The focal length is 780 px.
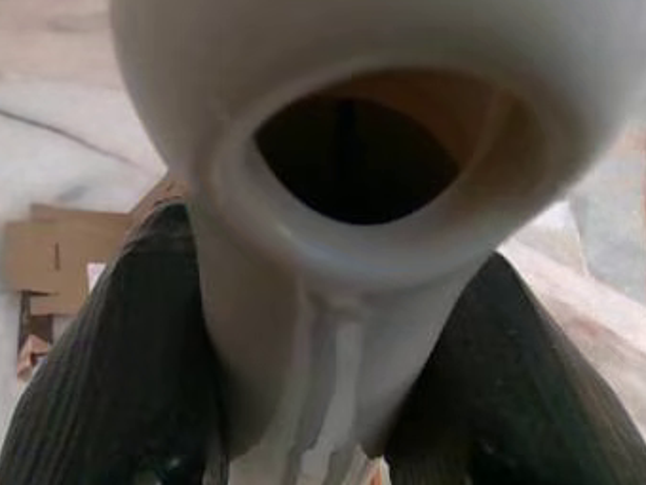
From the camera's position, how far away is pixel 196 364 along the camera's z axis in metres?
0.07

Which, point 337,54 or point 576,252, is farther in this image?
point 576,252

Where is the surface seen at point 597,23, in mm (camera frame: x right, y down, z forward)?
(25, -21, 74)

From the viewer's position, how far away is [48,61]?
1.05m

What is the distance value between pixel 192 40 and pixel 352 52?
0.052 ft

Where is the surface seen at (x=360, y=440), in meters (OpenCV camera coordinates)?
(0.003, 0.020, 0.081)

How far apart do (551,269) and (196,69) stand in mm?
1076

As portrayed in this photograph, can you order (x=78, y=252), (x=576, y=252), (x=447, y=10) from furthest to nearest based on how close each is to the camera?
(x=576, y=252), (x=78, y=252), (x=447, y=10)

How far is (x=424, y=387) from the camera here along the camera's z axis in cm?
7.8

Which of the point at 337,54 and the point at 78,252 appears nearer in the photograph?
the point at 337,54

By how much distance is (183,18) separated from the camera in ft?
0.24

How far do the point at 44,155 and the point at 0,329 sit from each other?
0.25 meters

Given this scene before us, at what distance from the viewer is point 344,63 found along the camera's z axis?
0.238 feet

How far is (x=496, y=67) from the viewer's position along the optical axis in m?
0.07

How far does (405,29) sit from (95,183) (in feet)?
3.10

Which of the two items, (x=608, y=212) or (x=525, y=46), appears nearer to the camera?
(x=525, y=46)

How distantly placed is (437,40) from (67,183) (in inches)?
37.20

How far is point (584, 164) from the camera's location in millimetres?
89

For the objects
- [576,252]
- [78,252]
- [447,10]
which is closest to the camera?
[447,10]

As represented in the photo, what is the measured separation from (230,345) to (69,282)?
836 millimetres

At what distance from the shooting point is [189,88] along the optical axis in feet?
0.26

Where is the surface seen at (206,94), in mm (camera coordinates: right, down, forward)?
(-12, -15, 77)

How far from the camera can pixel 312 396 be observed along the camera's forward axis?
71 millimetres
